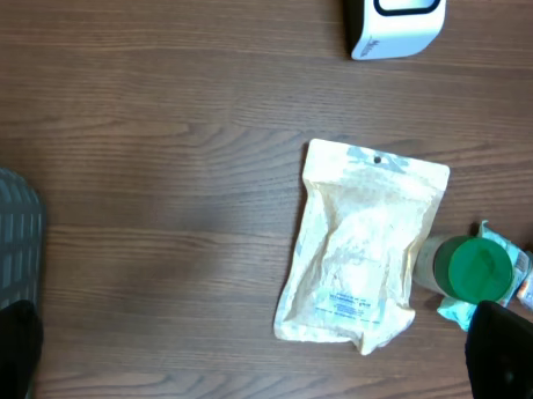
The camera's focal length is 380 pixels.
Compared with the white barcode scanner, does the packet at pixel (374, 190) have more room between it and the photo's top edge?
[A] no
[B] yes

B

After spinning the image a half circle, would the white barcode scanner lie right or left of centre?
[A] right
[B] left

B

